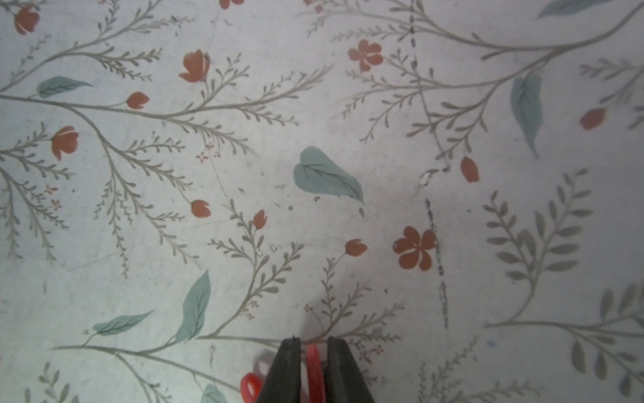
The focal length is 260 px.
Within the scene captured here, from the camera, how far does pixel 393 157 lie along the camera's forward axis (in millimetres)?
111

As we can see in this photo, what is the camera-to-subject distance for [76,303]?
0.369 ft

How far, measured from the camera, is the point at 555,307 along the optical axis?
98 millimetres

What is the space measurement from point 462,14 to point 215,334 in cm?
16.6

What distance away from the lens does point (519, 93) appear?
111mm

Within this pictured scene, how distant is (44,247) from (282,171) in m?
0.119

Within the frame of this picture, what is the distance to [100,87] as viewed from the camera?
12.8 cm

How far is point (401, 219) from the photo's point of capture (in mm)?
107

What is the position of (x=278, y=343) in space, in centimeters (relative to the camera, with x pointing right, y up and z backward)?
(-1.8, -5.3, -10.3)

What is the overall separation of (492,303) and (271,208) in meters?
0.093

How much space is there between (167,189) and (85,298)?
5.9 centimetres

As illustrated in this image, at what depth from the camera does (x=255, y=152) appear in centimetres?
11.7

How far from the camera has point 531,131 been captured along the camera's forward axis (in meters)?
0.109

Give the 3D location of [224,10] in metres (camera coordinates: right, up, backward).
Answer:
(-0.048, 0.088, -0.129)

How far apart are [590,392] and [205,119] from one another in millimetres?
180

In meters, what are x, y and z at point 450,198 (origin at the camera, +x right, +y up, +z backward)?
(0.052, 0.001, -0.107)

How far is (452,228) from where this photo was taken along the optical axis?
105 millimetres

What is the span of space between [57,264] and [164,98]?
0.088m
